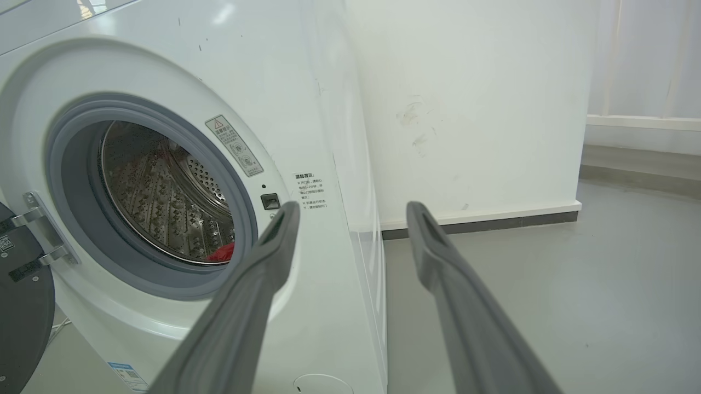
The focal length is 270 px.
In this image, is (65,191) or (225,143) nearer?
(225,143)

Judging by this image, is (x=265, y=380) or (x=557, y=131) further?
(x=557, y=131)

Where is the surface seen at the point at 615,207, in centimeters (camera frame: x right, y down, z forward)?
(98.0, 4.8, 94.9)

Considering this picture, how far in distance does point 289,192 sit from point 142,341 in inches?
18.54

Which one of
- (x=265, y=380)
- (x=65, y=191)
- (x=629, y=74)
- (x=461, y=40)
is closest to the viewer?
(x=65, y=191)

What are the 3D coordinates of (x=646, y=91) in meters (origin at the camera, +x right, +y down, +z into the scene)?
(1.263, -0.437, 1.067)

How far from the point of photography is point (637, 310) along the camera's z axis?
1.974 feet

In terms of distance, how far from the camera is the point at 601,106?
120.4cm

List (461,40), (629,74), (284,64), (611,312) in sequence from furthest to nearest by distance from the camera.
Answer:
(629,74) → (461,40) → (611,312) → (284,64)

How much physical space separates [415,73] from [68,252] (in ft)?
2.986

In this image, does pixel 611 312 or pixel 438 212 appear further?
pixel 438 212

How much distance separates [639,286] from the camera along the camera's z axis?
65.8 centimetres

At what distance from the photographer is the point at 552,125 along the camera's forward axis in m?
0.811

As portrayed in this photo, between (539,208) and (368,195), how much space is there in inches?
27.02

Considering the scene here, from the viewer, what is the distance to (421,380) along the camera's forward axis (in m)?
0.568

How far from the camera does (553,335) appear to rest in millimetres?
596

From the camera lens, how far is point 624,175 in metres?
1.080

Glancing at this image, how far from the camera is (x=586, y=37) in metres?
0.703

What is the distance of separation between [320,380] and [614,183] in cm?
136.6

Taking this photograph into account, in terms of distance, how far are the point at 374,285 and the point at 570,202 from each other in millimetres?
803

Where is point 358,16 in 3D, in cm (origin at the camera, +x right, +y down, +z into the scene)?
(2.9, -51.4, 77.0)

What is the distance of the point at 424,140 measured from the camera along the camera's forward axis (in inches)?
35.23

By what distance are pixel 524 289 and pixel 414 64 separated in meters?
0.715
